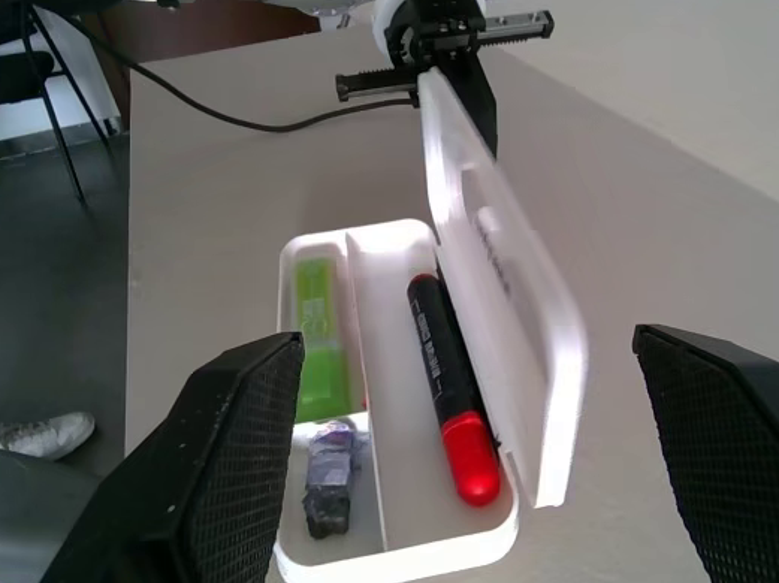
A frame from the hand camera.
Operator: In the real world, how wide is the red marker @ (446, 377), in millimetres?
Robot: about 18 millimetres
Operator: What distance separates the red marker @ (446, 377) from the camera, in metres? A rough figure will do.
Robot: about 0.25 metres
